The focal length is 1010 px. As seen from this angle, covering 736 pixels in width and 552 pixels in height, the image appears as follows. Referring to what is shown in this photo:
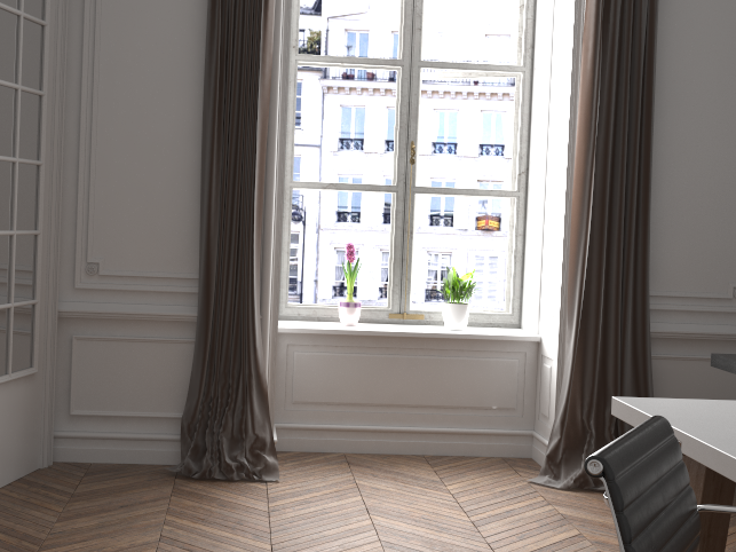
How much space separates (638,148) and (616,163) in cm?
13

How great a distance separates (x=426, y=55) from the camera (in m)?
8.78

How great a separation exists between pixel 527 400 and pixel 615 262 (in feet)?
3.26

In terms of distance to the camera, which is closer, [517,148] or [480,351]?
[480,351]

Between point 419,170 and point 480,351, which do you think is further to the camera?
point 419,170

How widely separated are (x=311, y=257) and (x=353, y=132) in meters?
1.14

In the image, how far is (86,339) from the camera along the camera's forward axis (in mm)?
5100

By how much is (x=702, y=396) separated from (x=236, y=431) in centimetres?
248

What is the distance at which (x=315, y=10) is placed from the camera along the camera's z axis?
28.3 ft

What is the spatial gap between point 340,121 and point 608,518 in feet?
16.1

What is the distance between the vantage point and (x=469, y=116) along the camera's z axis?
347 inches

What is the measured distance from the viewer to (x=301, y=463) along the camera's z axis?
536 cm

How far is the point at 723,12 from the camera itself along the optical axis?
5414 millimetres

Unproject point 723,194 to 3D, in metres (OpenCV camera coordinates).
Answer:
(1.88, -0.44, 5.47)

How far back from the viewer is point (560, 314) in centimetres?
540

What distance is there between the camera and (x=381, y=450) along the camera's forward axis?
5.67 m

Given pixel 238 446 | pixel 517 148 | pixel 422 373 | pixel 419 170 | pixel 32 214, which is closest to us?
pixel 32 214

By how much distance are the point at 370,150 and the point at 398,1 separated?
51.6 inches

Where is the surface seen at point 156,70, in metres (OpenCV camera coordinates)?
(-1.08, -1.05, 5.07)

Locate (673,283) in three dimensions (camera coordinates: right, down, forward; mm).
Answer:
(1613, 37, 5470)

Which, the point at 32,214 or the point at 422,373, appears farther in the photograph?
the point at 422,373

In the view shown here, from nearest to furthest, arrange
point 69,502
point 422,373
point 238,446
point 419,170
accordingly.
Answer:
point 69,502
point 238,446
point 422,373
point 419,170

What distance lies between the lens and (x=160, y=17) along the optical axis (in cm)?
506
